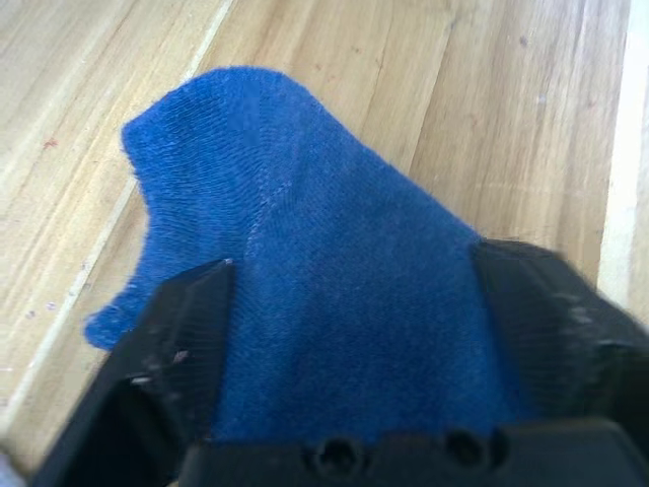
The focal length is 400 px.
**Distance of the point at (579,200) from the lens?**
~12.9 centimetres

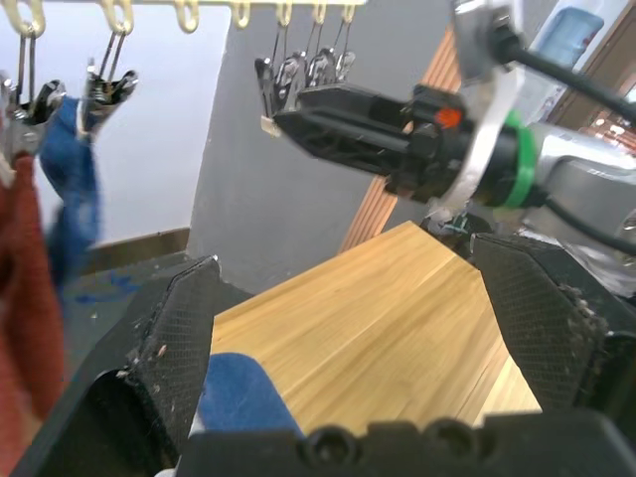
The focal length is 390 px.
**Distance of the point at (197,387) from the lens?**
~8.3 centimetres

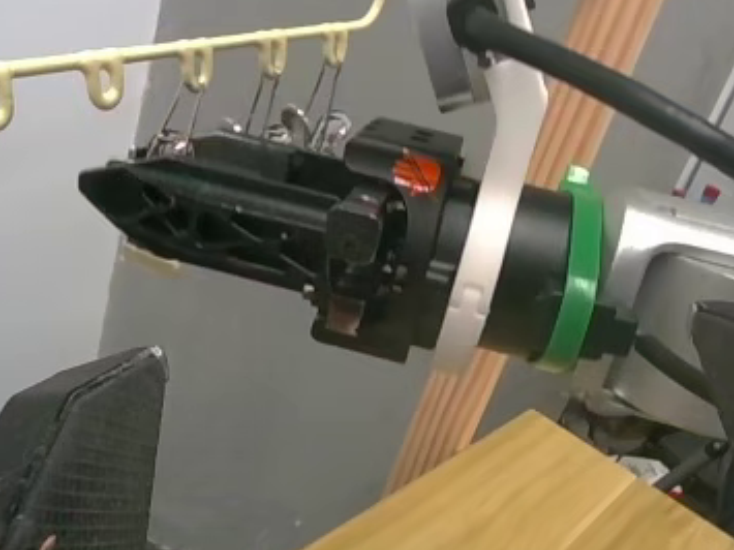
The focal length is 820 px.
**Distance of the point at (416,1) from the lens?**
~19.1 centimetres

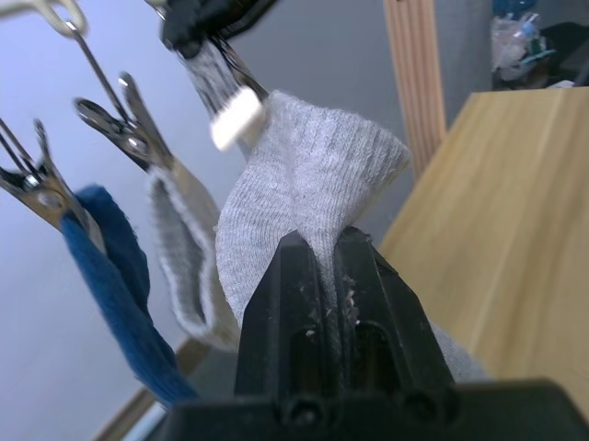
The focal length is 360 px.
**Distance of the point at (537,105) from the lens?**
~40.8 centimetres

